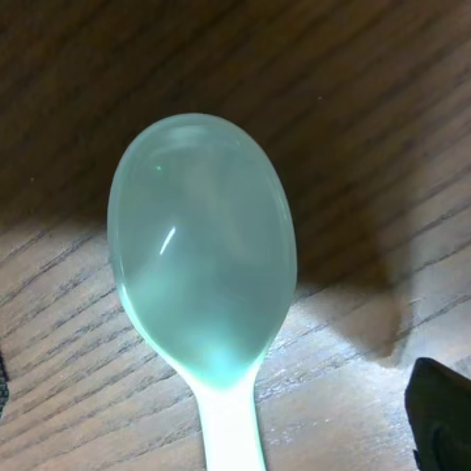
required end effector move to reach the pale green utensil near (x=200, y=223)	Right 0.1 cm; up 4.3 cm; back 0.7 cm.
